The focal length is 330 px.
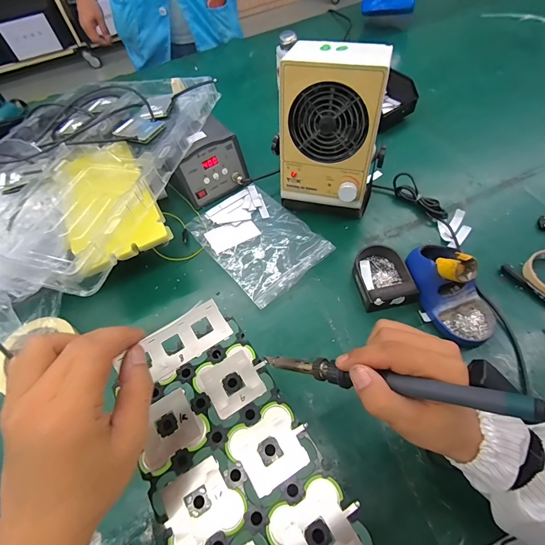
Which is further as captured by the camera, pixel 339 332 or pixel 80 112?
pixel 80 112

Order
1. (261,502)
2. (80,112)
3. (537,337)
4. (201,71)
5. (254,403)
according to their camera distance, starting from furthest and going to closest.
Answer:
(201,71)
(80,112)
(537,337)
(254,403)
(261,502)

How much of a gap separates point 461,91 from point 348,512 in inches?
32.95

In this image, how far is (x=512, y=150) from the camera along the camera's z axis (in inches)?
26.64

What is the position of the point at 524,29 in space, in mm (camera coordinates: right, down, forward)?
(641, -617, 837)

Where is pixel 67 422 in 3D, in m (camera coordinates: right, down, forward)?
(-0.112, 0.082, 0.181)

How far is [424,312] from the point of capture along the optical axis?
48.0 centimetres

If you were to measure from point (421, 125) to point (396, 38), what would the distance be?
33.1 cm

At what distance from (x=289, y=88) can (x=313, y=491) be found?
18.11 inches

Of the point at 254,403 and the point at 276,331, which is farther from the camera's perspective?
the point at 276,331

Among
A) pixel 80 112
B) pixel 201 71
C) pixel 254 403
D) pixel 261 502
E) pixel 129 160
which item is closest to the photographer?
pixel 261 502

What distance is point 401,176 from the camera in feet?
1.958

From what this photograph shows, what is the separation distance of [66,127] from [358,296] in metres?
0.636

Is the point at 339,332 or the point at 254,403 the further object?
the point at 339,332

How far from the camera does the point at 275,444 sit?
0.288 m

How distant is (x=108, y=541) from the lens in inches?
14.55

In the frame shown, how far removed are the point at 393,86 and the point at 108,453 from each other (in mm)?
796

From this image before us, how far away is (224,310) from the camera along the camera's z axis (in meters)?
0.515

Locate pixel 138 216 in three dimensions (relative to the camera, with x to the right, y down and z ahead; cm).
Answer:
(-19.9, -8.3, 49.0)

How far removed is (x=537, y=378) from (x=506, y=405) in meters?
0.309

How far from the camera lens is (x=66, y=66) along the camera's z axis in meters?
2.110

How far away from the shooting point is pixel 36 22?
191.9cm

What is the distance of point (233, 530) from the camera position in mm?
258
